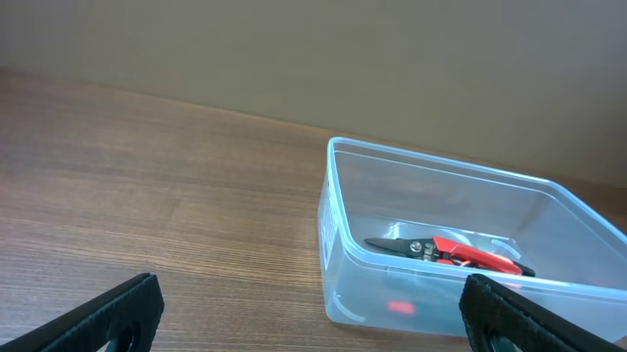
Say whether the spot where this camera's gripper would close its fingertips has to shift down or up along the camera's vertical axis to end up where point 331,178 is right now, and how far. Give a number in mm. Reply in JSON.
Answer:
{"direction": "up", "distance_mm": 32}

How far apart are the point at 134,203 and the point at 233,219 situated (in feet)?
0.349

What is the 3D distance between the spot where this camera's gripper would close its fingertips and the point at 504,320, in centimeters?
5.1

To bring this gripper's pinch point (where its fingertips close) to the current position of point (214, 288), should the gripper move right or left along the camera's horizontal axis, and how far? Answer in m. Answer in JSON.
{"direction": "left", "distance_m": 0.086}

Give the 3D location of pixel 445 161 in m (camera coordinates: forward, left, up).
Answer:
(0.387, -0.160, 0.019)

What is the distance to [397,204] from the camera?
0.414 metres

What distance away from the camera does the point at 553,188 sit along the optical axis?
0.397 m

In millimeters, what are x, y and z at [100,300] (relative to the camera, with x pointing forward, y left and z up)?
(74, 50, -29)

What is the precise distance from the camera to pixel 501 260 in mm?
358

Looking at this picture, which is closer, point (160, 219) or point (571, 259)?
point (160, 219)

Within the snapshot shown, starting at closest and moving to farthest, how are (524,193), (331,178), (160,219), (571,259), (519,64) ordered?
(331,178), (160,219), (571,259), (524,193), (519,64)

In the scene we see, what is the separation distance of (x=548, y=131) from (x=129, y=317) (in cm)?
82.6

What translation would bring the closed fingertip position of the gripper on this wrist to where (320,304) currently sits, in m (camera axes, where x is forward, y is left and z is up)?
(0.197, -0.007, -0.084)

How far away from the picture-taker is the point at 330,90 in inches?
23.43

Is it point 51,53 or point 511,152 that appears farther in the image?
point 511,152

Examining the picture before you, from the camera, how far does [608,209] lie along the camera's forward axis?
0.628 m

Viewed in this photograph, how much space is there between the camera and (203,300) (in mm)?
267

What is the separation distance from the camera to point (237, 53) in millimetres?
547

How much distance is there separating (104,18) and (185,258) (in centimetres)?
44.6

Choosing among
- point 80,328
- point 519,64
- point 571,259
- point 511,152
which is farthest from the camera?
point 511,152

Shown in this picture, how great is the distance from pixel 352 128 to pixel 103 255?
48.0cm

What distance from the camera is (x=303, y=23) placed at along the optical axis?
52.8cm

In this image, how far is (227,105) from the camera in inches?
23.55

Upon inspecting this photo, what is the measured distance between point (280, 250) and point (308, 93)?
35.2 centimetres

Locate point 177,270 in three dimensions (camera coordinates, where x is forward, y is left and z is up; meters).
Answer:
(0.286, 0.123, -0.084)

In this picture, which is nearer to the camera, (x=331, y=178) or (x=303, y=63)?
(x=331, y=178)

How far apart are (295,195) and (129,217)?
0.193 meters
